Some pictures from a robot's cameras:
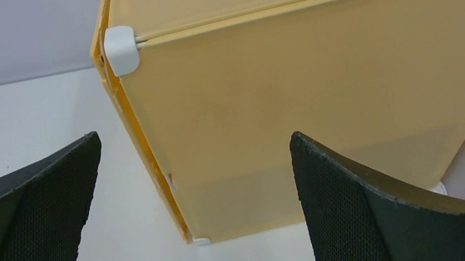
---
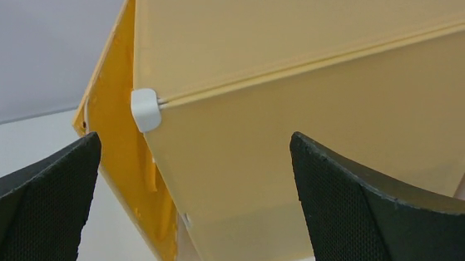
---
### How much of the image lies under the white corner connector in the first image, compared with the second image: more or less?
More

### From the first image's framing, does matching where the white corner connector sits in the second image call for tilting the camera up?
Yes

